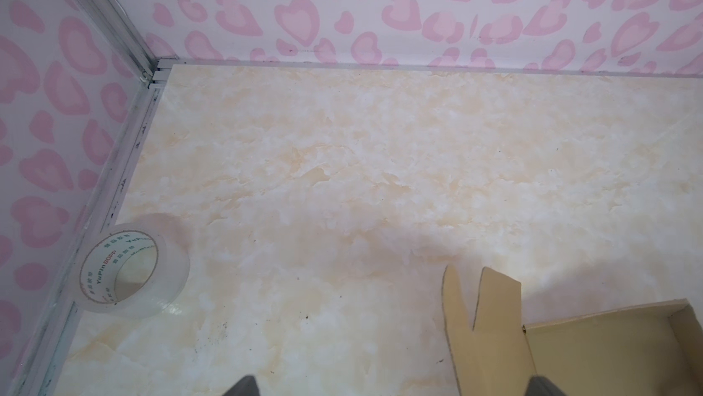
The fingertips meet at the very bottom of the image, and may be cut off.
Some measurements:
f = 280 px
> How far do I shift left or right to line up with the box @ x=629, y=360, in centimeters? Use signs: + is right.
28.2
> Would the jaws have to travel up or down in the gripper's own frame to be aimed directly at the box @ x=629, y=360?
down
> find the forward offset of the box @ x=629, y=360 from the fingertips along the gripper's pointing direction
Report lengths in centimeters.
16.6
